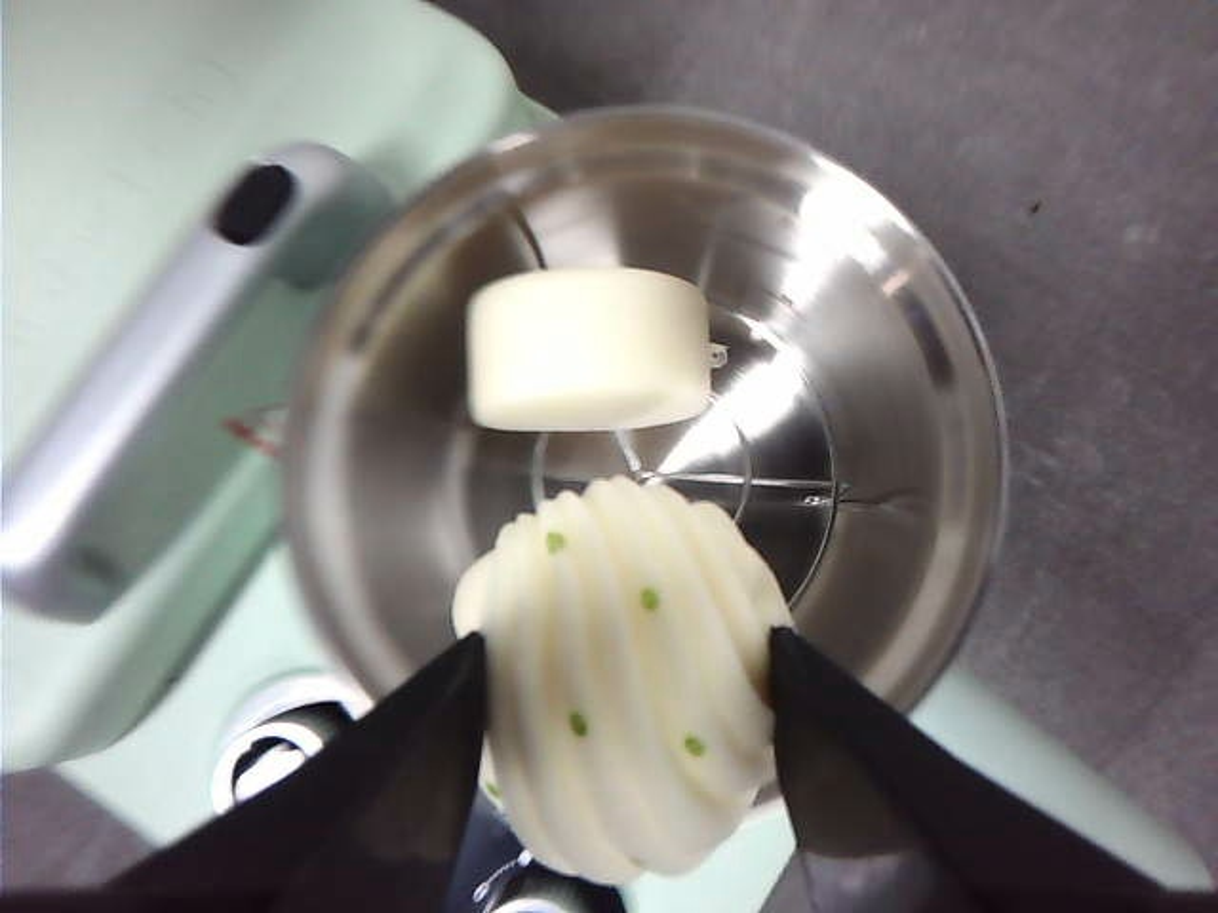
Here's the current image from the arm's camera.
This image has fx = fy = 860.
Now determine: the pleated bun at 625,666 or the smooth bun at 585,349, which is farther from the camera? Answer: The farther one is the smooth bun.
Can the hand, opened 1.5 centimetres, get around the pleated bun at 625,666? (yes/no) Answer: No.
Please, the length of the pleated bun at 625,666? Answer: About 5.4 centimetres.
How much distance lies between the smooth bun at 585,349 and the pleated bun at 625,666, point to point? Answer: About 10.4 centimetres.
